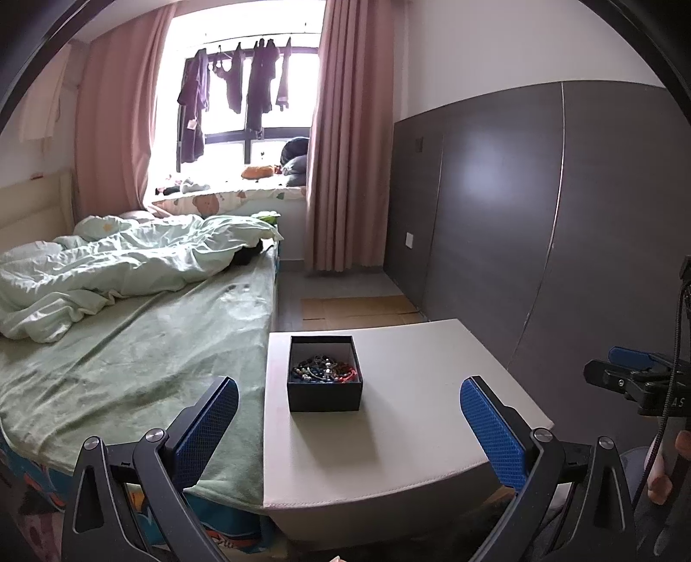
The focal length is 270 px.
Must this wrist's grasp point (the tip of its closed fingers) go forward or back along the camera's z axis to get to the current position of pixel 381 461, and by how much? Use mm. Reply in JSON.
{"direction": "forward", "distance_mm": 161}

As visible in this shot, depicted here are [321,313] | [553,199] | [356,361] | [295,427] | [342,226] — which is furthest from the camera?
[342,226]

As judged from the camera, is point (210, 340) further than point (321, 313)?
No

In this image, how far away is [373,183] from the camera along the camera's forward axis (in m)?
1.737

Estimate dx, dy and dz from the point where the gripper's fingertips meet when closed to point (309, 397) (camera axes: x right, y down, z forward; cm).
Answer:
(-5.2, 9.9, 21.9)

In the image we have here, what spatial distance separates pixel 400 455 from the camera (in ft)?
0.991

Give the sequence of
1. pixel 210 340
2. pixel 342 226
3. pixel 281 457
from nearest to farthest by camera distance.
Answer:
pixel 281 457, pixel 210 340, pixel 342 226

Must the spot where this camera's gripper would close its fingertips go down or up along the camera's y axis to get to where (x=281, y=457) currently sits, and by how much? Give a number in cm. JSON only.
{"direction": "down", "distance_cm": 16.4}

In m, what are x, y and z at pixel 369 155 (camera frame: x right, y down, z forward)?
(0.150, -1.007, 1.651)

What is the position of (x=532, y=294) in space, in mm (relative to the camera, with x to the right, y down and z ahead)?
(611, -20, 723)

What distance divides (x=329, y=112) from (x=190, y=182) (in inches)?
51.89

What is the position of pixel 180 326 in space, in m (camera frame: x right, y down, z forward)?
(-0.388, 0.059, 0.528)

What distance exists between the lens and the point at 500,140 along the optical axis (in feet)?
2.458

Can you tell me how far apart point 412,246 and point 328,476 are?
4.933ft

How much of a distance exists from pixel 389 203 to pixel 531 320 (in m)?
1.437

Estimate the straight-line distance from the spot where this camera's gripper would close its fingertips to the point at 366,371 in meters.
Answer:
0.339

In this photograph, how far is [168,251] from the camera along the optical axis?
747 millimetres

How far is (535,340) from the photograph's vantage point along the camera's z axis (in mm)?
712

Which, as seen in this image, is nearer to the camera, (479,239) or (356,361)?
(356,361)

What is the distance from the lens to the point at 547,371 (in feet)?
2.130

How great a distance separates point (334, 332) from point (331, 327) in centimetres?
83.0

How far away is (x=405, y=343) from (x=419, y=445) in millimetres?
245

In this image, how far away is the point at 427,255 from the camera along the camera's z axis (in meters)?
1.432

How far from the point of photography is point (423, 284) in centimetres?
149.4

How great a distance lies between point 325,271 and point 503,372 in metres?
1.734

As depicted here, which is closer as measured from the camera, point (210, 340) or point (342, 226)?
point (210, 340)

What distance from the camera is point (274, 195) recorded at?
1.750 metres
